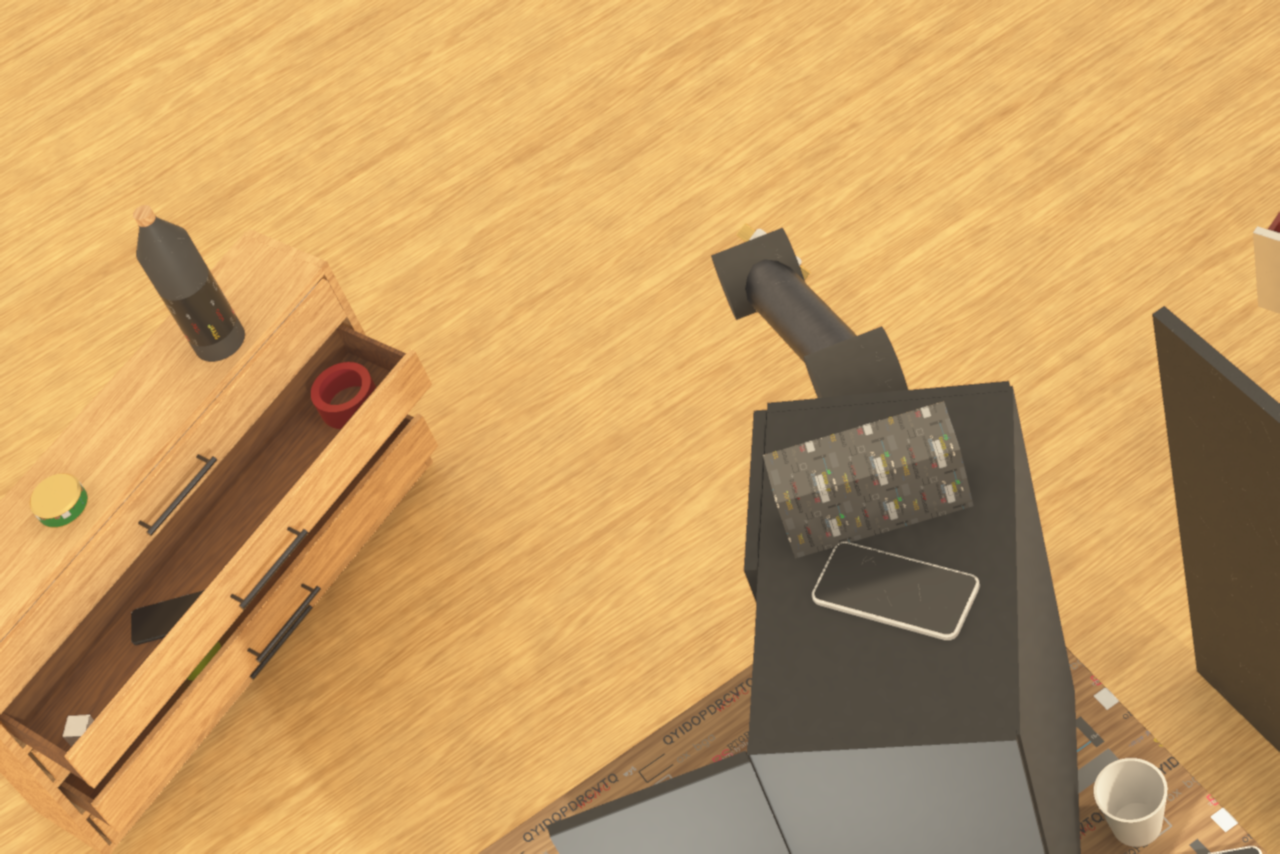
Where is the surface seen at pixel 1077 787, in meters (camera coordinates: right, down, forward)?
(0.508, 0.418, 2.753)

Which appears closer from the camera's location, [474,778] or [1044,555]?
[1044,555]

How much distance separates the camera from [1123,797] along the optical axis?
272.5cm

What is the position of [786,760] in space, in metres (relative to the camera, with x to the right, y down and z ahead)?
(0.136, 0.310, 2.208)

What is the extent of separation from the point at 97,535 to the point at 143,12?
201.0 cm

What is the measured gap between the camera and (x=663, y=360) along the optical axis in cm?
432.6

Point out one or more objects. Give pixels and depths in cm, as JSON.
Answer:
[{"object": "cup", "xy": [1132, 800], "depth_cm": 273.1}, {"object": "phone", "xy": [896, 590], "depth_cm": 226.6}]

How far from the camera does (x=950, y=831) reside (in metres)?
2.293

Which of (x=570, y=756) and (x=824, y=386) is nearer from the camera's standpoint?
(x=824, y=386)

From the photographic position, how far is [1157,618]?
374.6 cm

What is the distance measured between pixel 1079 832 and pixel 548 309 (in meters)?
1.998

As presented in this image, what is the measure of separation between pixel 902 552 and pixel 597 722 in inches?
65.33

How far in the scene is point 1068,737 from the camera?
268.8 cm

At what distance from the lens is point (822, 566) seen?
231.4cm

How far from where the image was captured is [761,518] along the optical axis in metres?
2.367

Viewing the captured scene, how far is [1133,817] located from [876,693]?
649 mm

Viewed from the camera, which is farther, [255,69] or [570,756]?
[255,69]

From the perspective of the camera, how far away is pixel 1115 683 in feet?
12.121
